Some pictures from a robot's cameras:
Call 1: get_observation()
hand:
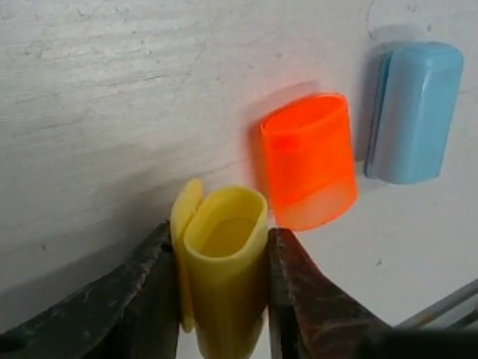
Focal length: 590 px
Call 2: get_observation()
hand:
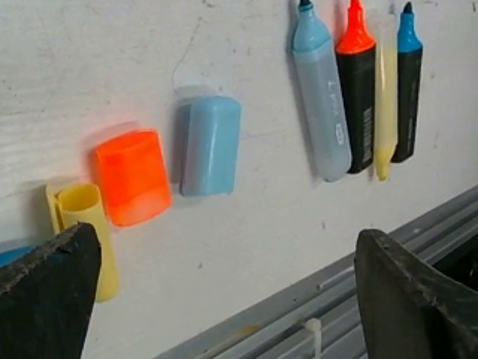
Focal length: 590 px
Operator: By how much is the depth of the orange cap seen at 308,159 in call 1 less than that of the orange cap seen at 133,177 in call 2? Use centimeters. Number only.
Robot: 6.8
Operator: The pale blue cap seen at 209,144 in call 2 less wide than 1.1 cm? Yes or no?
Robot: no
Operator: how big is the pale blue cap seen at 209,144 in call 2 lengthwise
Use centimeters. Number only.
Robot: 4.1
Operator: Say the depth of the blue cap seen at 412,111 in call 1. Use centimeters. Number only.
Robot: 16.6
